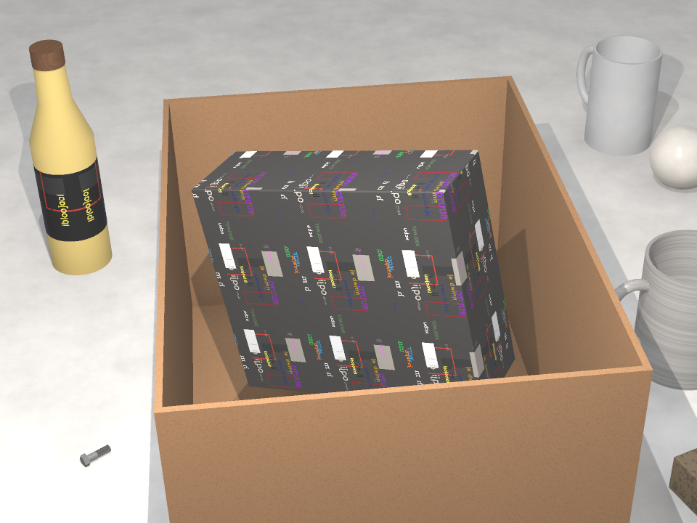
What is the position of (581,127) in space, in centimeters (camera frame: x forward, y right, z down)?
(145.7, 27.1, -15.6)

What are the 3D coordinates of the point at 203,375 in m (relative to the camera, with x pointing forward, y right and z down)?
(1.098, -0.127, 0.100)

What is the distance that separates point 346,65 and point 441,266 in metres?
0.852

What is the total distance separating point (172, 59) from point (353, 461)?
3.171 feet

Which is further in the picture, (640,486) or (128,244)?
(128,244)

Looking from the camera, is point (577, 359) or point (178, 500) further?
point (577, 359)

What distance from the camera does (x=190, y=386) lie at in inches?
41.24

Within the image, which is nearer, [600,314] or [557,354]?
[600,314]

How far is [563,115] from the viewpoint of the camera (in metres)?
1.482

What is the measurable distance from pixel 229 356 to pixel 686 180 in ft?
1.730

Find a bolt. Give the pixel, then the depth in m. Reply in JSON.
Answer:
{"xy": [94, 455], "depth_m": 1.012}

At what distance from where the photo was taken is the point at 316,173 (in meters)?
0.833

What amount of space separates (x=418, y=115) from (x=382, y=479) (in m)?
0.406

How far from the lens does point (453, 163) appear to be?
799 millimetres

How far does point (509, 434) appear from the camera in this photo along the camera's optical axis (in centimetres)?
77.4

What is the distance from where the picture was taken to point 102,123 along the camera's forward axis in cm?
149.0

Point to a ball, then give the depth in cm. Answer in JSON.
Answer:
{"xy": [675, 157], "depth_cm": 130.2}

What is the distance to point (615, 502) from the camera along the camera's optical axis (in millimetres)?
818

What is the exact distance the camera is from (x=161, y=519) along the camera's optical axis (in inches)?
37.90
